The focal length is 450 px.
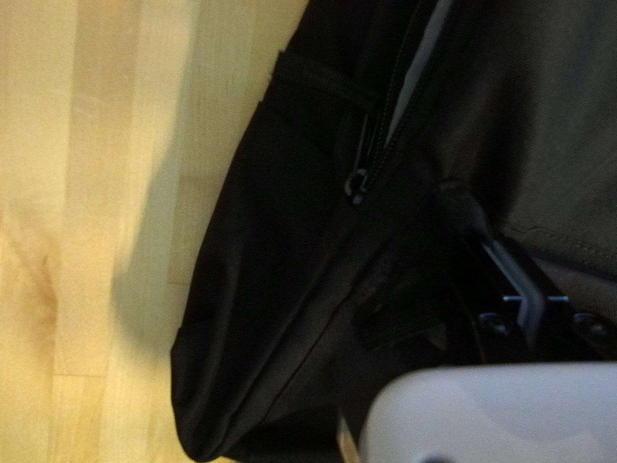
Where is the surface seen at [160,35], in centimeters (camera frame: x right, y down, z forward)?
(-7.8, -10.3, 23.5)

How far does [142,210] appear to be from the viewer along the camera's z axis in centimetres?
25.2

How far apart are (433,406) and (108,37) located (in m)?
0.237

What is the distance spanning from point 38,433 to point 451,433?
0.286 metres

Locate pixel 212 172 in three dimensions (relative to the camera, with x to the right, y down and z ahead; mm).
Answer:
(-56, -34, 257)

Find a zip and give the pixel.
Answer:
[388,128]

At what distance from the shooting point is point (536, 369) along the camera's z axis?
8.0 centimetres

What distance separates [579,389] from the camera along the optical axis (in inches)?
2.93

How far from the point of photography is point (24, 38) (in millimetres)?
221

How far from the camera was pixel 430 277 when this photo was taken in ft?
0.521

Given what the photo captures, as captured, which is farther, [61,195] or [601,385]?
[61,195]

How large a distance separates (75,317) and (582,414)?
259mm

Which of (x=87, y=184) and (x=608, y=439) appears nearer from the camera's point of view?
(x=608, y=439)

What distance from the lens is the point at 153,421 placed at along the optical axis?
282 millimetres

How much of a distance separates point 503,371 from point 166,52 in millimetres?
228

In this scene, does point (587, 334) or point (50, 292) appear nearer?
point (587, 334)

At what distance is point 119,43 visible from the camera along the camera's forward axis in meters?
0.232

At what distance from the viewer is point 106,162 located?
242 millimetres
